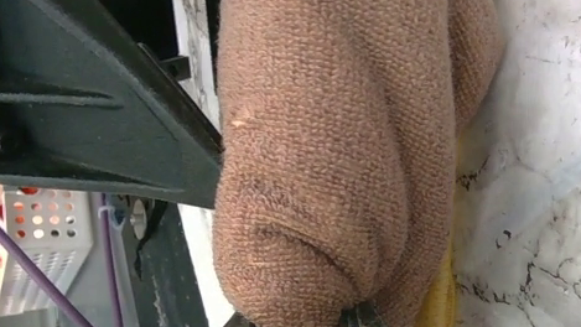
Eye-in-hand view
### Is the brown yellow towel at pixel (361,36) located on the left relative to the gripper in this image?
No.

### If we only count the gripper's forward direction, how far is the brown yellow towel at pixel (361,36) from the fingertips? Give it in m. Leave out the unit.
0.026

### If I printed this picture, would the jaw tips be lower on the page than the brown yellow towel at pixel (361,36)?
Yes.

